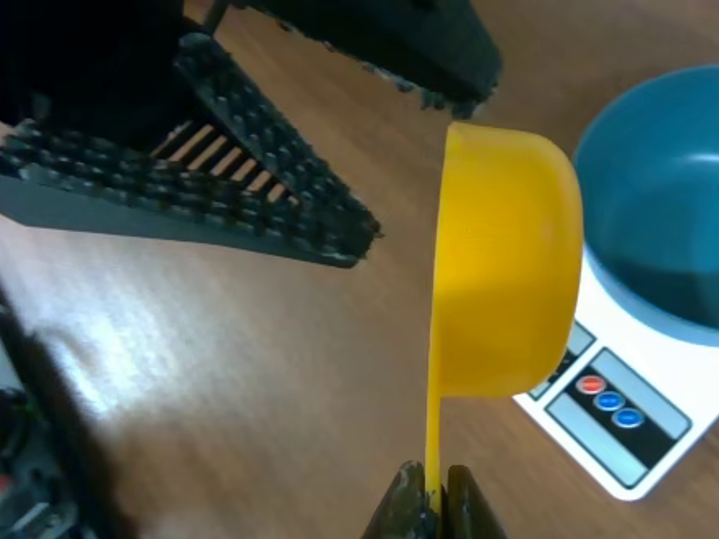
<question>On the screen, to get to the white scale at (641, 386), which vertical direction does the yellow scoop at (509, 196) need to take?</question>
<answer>down</answer>
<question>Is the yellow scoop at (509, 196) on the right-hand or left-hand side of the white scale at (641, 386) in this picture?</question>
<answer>left</answer>
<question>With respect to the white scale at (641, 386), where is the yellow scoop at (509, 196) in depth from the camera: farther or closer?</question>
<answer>closer</answer>
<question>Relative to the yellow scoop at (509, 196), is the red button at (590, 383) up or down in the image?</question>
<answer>down</answer>
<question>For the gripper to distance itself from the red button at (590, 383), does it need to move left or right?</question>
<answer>left</answer>
